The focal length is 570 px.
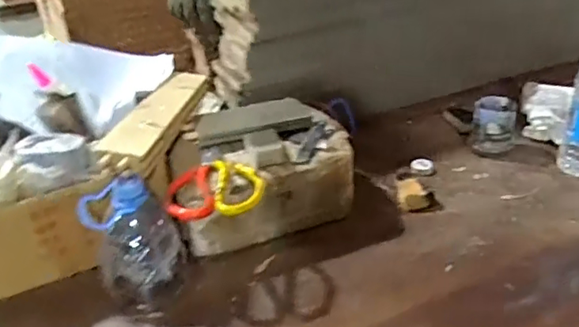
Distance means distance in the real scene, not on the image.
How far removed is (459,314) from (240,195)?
27.4 centimetres

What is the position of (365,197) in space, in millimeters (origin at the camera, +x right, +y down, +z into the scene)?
(107, 48, 793)

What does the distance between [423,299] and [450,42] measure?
656 millimetres

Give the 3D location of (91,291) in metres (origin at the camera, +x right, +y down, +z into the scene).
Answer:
(-0.231, 0.149, 0.661)

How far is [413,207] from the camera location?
74.5cm

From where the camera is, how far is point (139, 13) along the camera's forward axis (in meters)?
1.530

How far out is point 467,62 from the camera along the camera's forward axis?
48.65 inches

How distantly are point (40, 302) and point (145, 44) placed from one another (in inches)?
42.03

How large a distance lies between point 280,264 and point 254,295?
0.051m

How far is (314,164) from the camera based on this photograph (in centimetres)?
69.3

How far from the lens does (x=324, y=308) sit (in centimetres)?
61.5

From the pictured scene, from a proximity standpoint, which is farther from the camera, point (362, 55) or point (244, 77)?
point (362, 55)

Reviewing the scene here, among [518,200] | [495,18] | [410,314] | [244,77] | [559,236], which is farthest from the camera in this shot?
[495,18]

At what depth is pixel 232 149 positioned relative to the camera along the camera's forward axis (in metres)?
0.721

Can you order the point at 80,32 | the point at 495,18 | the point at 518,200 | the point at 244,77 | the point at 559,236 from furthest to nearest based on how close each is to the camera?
the point at 80,32
the point at 495,18
the point at 244,77
the point at 518,200
the point at 559,236

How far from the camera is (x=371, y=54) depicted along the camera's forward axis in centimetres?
112.9

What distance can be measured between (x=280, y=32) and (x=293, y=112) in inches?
11.31

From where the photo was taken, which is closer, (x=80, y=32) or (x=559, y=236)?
(x=559, y=236)

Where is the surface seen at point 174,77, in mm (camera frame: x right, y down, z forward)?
(-163, -122, 805)

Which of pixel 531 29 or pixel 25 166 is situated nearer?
pixel 25 166

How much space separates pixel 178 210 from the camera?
0.597 m

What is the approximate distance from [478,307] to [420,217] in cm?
15.1

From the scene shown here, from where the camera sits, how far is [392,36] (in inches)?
41.47
